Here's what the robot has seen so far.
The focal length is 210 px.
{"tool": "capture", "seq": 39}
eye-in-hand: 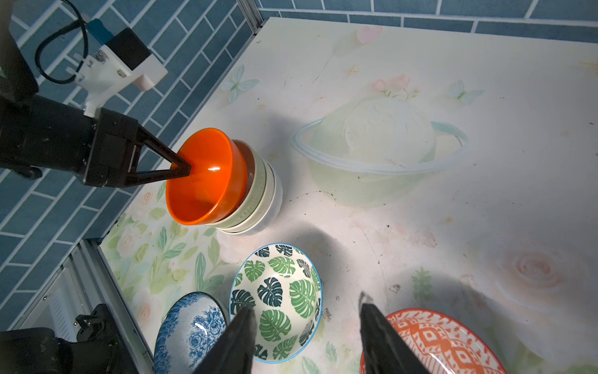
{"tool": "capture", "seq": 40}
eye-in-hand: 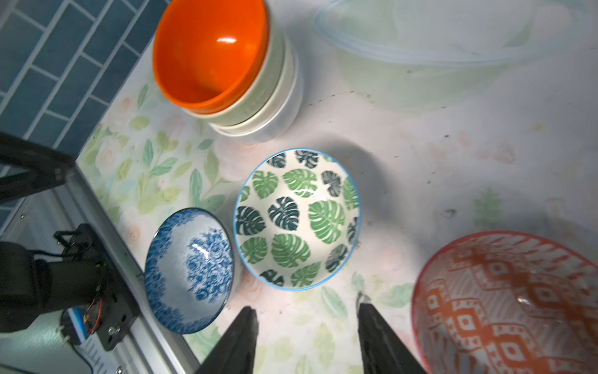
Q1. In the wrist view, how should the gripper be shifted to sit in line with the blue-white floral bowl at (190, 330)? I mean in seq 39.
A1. I'd say 0.166 meters left and 0.221 meters down.

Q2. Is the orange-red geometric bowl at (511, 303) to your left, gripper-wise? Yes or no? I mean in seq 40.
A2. No

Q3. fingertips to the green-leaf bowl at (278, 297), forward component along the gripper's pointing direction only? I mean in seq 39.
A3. 0.140 meters forward.

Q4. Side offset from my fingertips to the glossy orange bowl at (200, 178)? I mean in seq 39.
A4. That's 0.147 meters left.

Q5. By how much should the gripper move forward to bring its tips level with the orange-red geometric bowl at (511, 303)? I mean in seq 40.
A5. Estimated 0.051 meters.

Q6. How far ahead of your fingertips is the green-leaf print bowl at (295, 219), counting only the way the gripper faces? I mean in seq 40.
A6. Estimated 0.137 meters.

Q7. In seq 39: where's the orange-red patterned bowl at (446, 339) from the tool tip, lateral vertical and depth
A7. About 0.146 meters right, 0.131 meters down and 0.067 meters forward.

